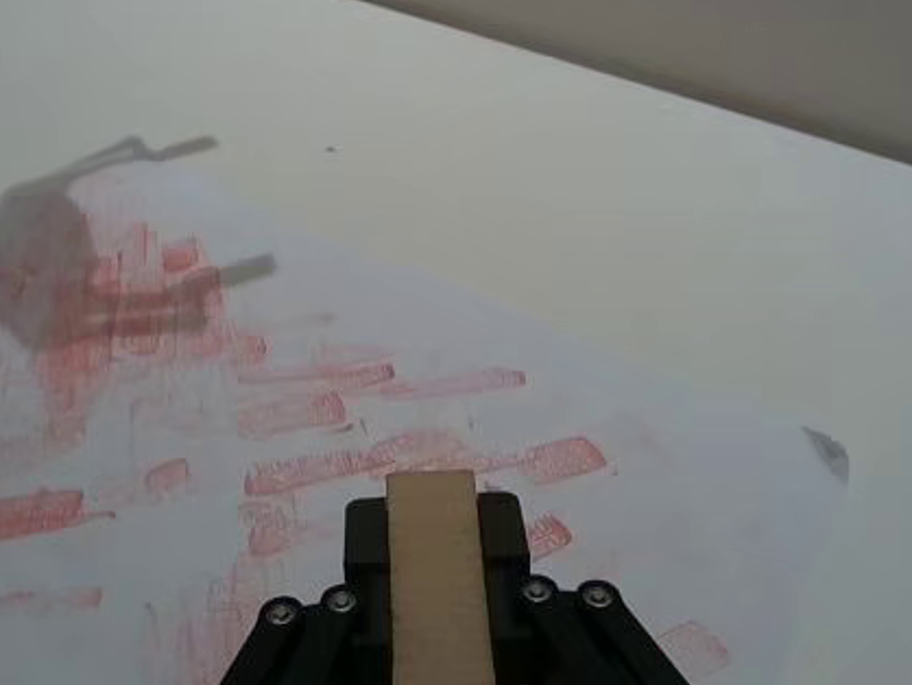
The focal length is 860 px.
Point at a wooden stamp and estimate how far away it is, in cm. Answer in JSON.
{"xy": [435, 598], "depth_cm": 14.6}
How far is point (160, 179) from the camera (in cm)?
33.8
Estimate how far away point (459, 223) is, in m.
0.305
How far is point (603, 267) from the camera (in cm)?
28.4
